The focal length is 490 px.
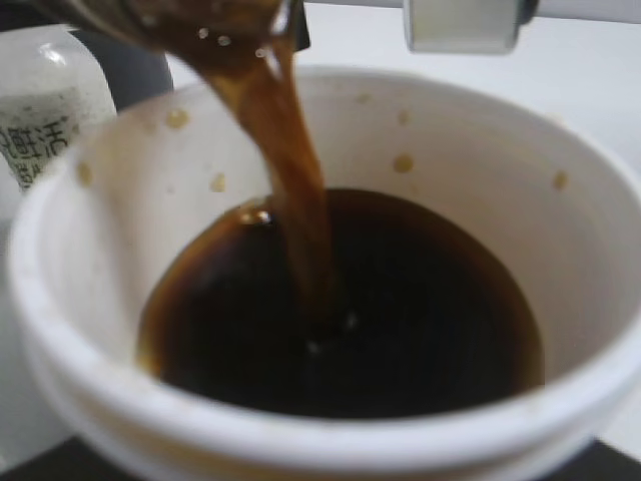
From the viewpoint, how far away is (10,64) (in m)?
0.212

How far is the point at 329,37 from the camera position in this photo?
0.512 m

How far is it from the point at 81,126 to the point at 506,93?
1.070ft

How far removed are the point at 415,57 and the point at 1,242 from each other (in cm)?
36.9

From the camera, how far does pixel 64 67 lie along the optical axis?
22.0 cm

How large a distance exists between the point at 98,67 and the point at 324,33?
1.092 feet

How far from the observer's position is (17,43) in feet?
0.697

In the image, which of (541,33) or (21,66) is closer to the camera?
(21,66)

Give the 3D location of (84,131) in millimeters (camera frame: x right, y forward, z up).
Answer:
(-109, 229, 42)

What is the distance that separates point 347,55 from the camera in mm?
475

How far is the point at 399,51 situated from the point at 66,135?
1.137ft

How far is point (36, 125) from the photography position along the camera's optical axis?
215 millimetres

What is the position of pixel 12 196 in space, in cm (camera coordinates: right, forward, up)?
(-19.7, 31.8, 1.7)

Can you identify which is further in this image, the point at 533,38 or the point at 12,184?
the point at 533,38

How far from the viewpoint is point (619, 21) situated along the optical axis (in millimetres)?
537

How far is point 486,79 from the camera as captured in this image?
43.1 cm

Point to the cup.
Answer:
(351, 130)

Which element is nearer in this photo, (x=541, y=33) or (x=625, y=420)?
(x=625, y=420)
